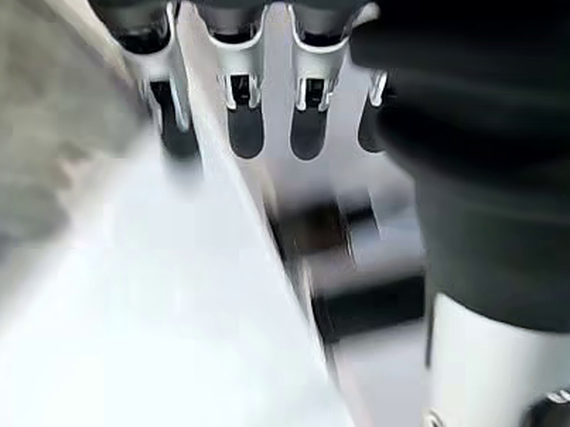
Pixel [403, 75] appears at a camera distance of 6.0 cm.
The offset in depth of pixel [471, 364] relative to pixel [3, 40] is -4.9 cm.
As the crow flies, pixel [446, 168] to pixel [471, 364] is 4.0 cm.
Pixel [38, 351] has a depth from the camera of 18.3 cm.
